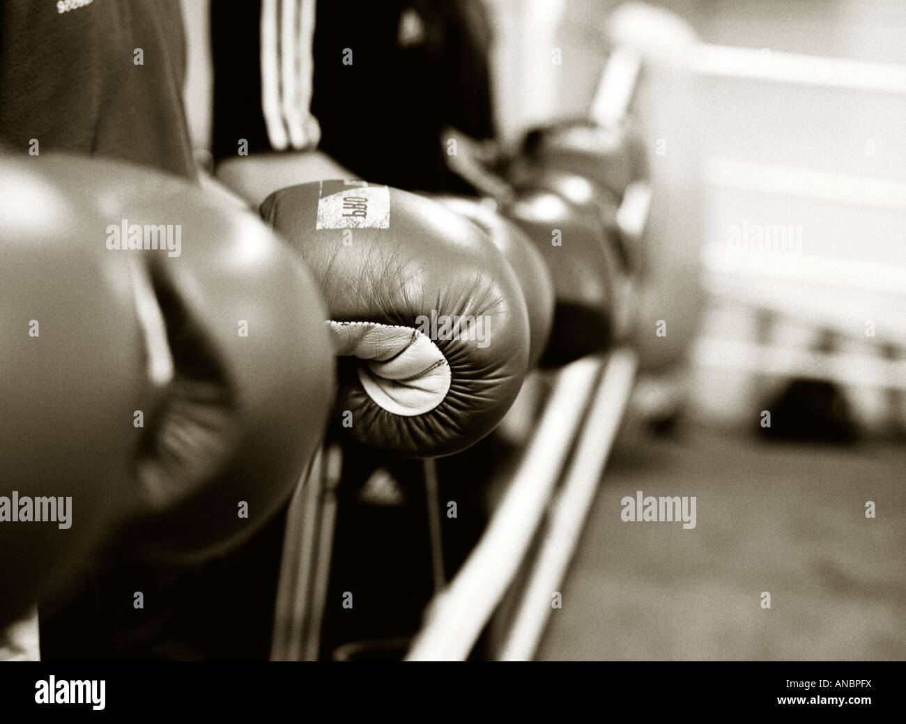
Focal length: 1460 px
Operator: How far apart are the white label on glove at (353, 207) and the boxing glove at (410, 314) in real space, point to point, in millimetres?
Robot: 84 mm
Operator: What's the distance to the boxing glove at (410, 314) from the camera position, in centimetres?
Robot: 92.7 cm
